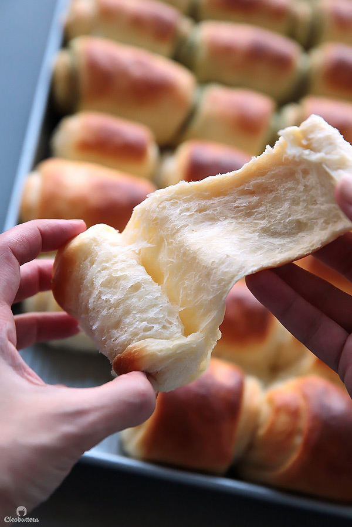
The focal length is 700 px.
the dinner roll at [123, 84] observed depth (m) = 0.435
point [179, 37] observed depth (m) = 0.493
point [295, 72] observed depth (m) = 0.492
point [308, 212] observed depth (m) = 0.262
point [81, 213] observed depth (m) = 0.374
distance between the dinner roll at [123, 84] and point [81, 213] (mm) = 106
